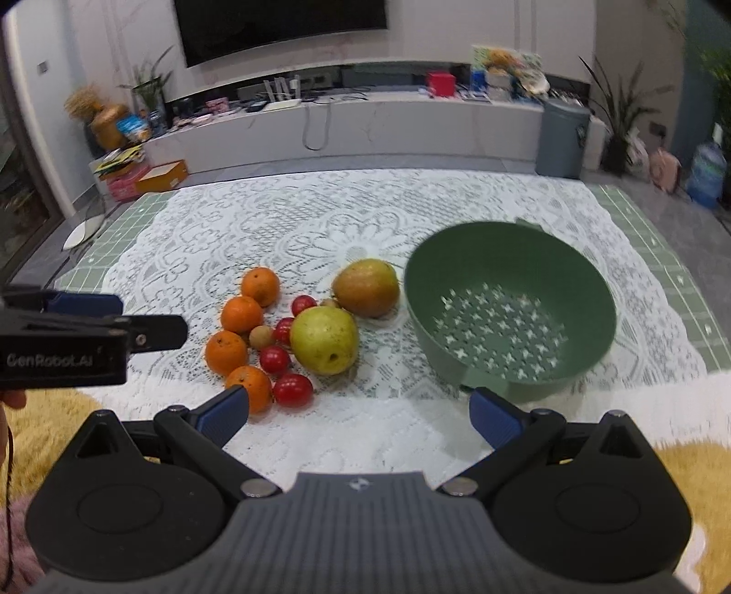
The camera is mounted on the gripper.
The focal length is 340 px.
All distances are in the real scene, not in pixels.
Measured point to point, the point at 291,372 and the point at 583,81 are 2.200 metres apart.
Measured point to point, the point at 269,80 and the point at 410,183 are 1.663 metres apart.
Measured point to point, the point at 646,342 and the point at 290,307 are 0.422 metres apart.
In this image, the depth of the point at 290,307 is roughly 0.367 metres.
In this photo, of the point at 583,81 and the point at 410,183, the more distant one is the point at 583,81.
